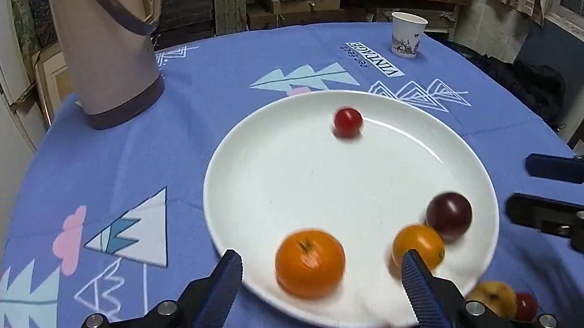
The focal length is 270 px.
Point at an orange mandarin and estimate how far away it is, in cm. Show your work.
Position in the image: (310, 270)
Edges: (275, 264), (345, 264)
Size in pixels = 345 - 275 = 70 px
Real size ~ 4.4 cm
Depth = focal length * real size / size in pixels = 270 * 4.4 / 70 = 17.0 cm
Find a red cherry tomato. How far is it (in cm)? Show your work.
Position in the image: (347, 122)
Edges: (348, 107), (348, 139)
Size in pixels = 139 - 107 = 32 px
Real size ~ 3.4 cm
Depth = focal length * real size / size in pixels = 270 * 3.4 / 32 = 28.7 cm
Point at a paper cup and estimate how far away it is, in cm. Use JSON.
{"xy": [407, 33], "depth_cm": 45.2}
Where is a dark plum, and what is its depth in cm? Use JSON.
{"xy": [448, 215], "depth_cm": 19.3}
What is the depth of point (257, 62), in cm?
44.3
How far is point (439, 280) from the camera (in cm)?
8.9
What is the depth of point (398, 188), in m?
0.253
